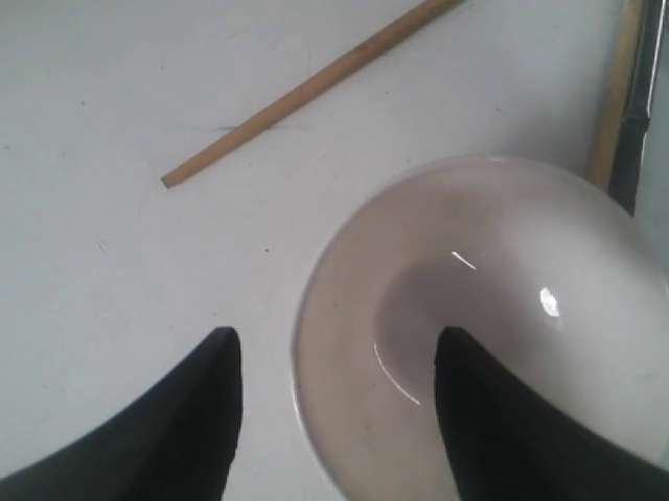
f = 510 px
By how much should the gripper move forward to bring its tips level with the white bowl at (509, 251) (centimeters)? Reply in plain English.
Moving straight along its axis, the tool tip reaches the level of the white bowl at (509, 251) after 6.3 centimeters.
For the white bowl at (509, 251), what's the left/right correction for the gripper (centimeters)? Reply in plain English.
The horizontal offset in the image from the tool tip to the white bowl at (509, 251) is 5.9 centimeters to the right.
